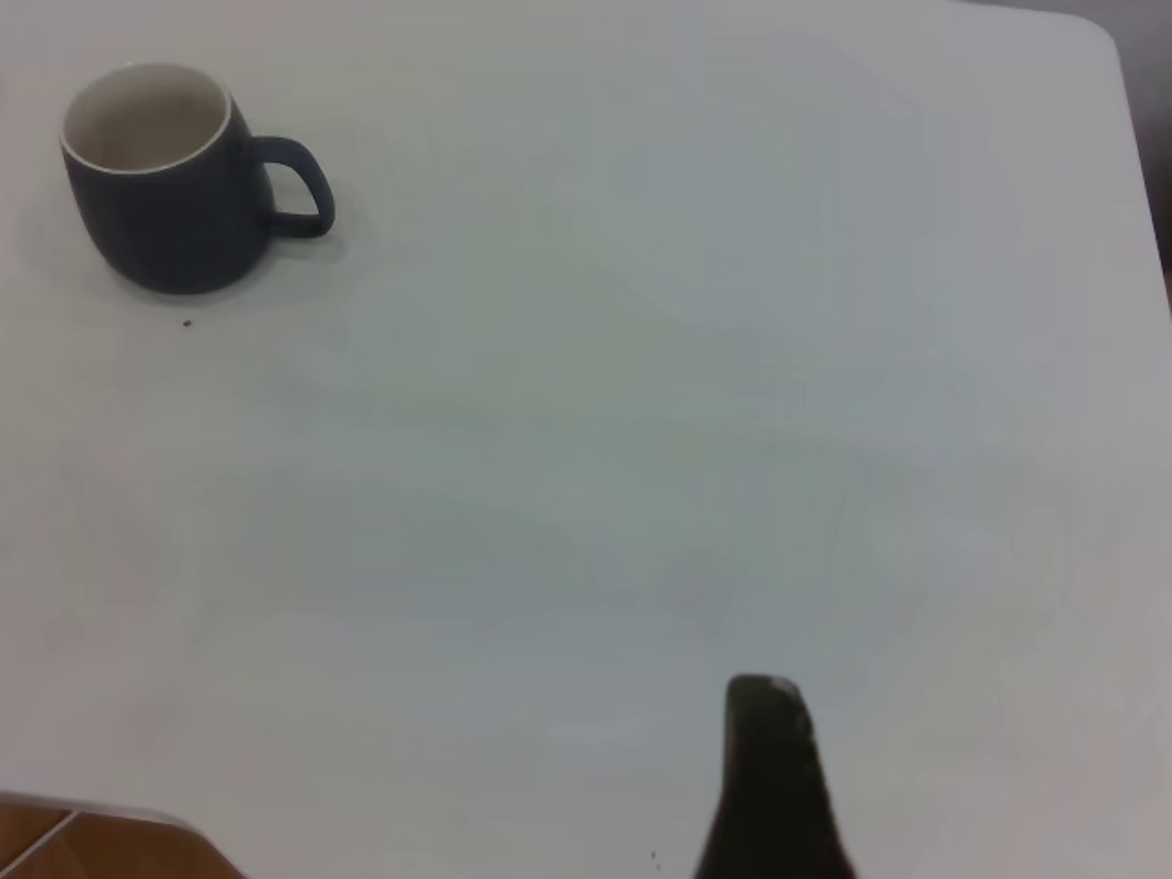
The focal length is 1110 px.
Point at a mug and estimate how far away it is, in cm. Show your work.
Location: (165, 160)
Edge pixels: (85, 221), (251, 135)
Span in pixels = √((251 − 85)² + (221 − 135)²) = 187 px
Real span ≈ 9.2 cm
Distance = focal length × real span ÷ span in pixels = 1110 × 9.2 ÷ 187 = 54.6 cm
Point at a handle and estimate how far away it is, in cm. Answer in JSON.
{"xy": [275, 151], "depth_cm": 54.7}
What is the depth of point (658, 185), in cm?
63.4
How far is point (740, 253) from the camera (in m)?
0.608
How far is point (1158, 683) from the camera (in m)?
0.486
